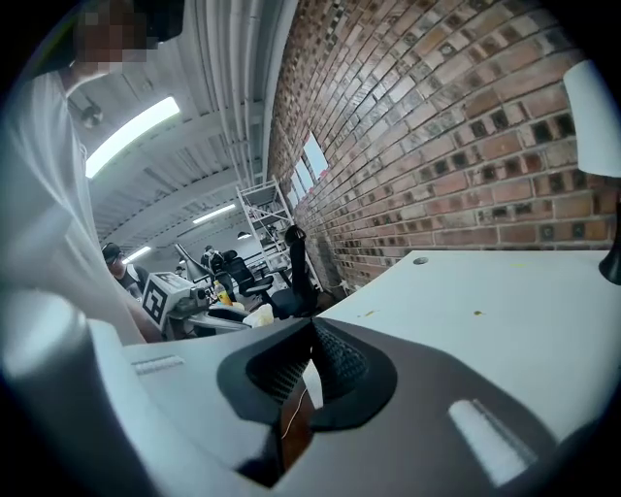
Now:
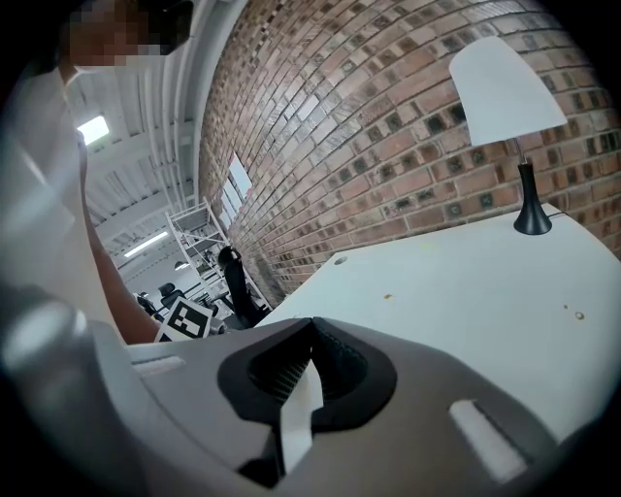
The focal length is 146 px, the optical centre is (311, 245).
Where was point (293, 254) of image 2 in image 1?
[361, 243]
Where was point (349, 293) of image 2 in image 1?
[435, 300]
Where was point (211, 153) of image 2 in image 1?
[283, 133]
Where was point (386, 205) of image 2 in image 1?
[482, 210]
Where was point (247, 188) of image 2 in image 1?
[322, 169]
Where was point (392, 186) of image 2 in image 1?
[491, 191]
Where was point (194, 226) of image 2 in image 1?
[261, 202]
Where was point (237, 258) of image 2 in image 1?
[301, 238]
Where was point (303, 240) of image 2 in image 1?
[377, 230]
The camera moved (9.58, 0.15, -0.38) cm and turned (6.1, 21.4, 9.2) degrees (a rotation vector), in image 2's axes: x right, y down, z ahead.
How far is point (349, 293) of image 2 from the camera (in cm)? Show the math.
Same point in image 1: (435, 300)
Lens distortion: too large to triangulate
Depth: about 34.9 cm
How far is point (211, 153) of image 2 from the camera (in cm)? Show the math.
Same point in image 1: (283, 133)
Lens distortion: too large to triangulate
Depth: about 116.7 cm
